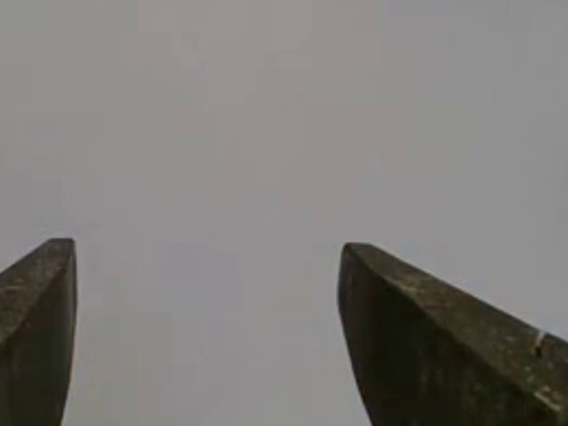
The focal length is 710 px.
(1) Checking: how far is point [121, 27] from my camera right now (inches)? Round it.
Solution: 9 inches
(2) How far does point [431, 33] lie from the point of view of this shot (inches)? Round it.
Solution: 10 inches
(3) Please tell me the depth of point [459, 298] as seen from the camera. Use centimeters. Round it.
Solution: 9 centimeters
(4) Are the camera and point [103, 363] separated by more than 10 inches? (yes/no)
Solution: no
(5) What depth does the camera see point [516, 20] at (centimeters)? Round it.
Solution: 25 centimeters
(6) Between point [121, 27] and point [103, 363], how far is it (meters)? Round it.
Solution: 0.11 meters
